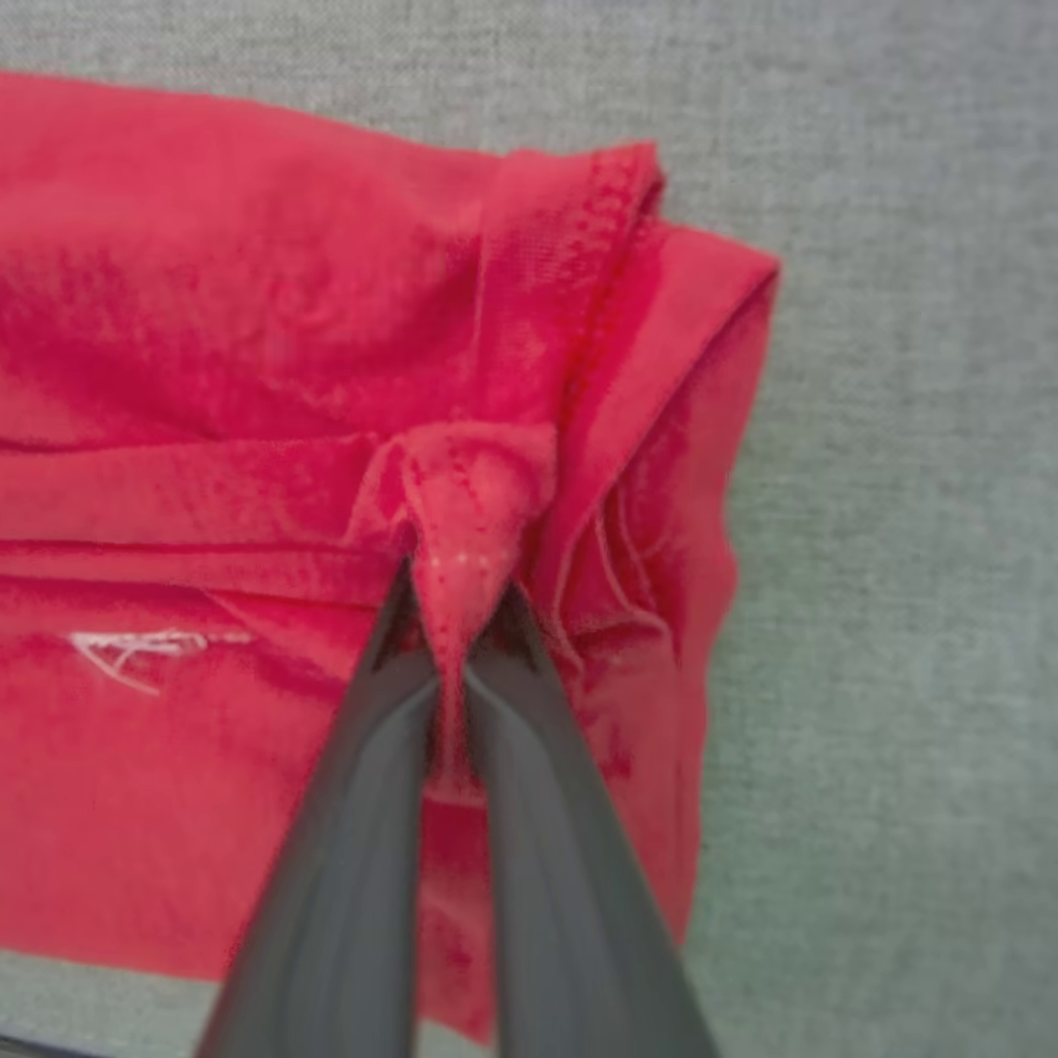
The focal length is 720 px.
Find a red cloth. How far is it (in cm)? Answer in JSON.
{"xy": [11, 362], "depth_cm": 9.5}
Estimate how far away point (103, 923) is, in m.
0.11
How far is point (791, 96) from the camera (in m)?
0.10
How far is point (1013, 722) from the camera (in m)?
0.10
